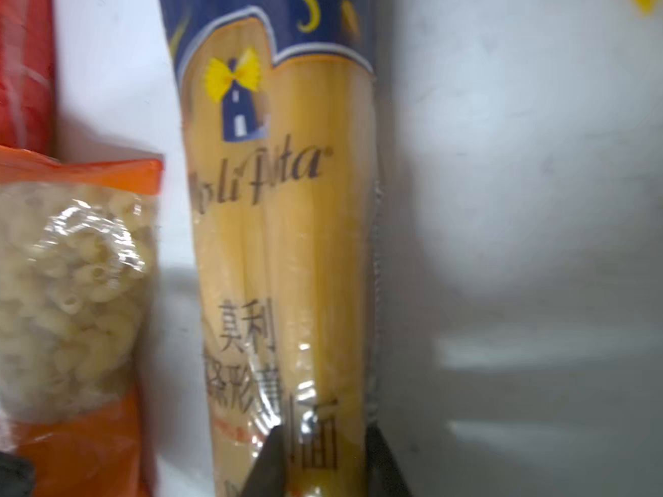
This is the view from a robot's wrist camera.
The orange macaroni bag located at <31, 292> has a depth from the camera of 16.6 cm.
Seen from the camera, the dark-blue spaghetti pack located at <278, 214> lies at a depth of 7.8 cm.
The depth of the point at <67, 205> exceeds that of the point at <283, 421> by 8.4 cm.
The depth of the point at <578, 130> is 7.0 cm.
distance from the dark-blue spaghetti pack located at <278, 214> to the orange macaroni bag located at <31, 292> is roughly 16.5 cm
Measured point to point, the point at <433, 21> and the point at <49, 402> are 21.5 cm apart.
